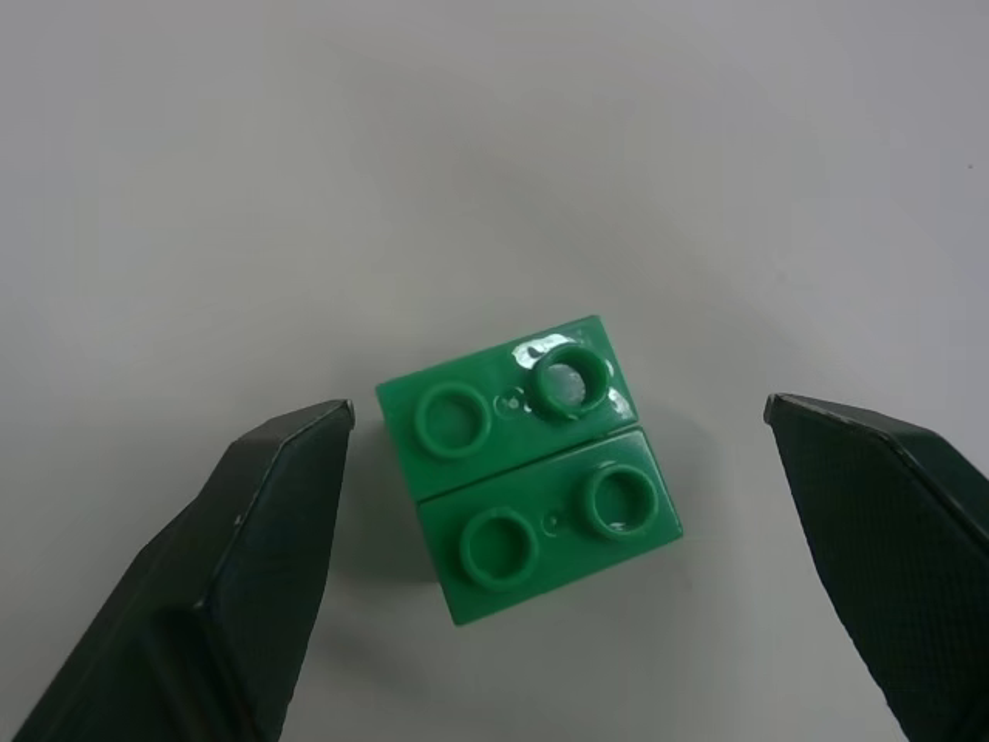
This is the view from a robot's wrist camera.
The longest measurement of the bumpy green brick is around 37 millimetres.
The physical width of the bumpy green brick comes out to 19 millimetres.
